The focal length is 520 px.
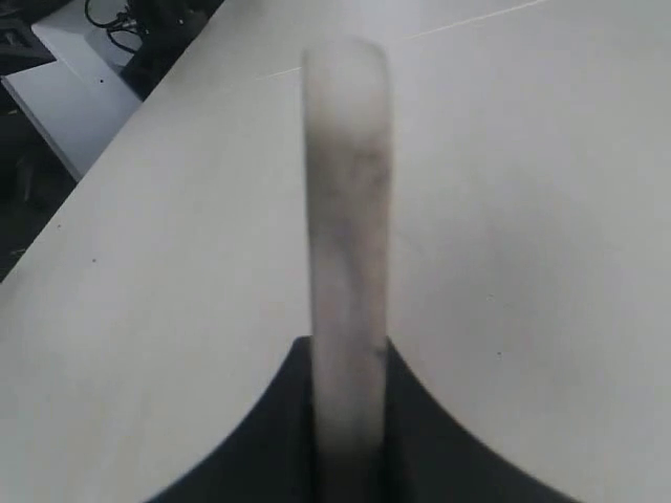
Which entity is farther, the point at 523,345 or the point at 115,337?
the point at 115,337

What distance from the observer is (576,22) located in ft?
1.731

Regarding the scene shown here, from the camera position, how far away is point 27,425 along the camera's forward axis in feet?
1.036

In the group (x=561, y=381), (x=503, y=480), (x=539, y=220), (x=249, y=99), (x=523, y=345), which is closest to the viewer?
(x=503, y=480)

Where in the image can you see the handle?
(346, 210)

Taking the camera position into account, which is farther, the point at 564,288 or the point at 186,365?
the point at 186,365

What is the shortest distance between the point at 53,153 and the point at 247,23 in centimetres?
69.2

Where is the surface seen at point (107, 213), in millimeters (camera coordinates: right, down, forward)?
(-221, -18, 507)

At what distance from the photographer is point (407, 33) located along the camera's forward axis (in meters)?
0.649

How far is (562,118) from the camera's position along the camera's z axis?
402 millimetres

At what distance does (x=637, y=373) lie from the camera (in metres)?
0.230

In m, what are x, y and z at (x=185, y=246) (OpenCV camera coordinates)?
(-0.120, 0.012, 0.419)

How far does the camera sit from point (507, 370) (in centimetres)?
25.0

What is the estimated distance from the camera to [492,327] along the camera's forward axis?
271 mm

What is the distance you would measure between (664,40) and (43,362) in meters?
0.553

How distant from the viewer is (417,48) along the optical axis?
1.966ft

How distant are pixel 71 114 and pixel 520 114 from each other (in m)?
1.159

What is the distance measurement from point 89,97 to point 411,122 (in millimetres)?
1036
